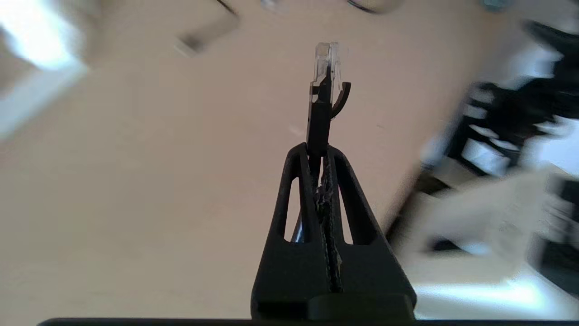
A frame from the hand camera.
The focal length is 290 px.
(1) Less than 990 millimeters between the lens and the point at x=478, y=111?
(A) No
(B) Yes
Solution: B
